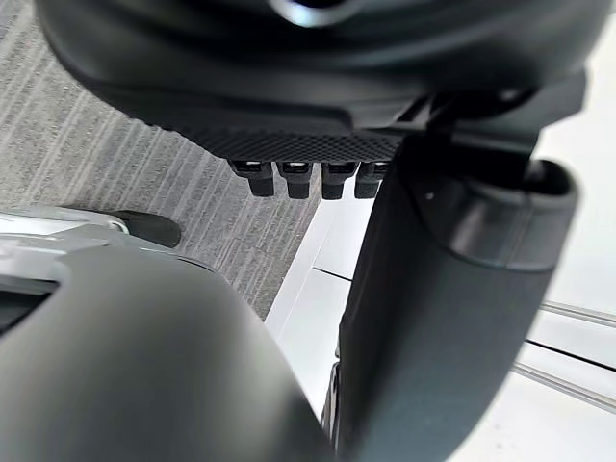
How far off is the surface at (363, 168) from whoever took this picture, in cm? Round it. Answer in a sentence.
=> The z-distance from the camera to the surface at (363, 168) is 13 cm.
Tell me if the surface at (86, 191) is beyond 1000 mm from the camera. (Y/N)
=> N
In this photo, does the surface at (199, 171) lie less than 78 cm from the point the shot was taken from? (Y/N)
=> Y
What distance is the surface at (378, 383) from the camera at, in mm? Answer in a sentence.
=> Relative to the camera, the surface at (378, 383) sits at a depth of 53 mm.
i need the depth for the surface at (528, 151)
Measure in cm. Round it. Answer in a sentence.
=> The camera is separated from the surface at (528, 151) by 5 cm.
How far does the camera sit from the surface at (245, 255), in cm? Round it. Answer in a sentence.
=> From where the picture was taken, the surface at (245, 255) is about 62 cm away.
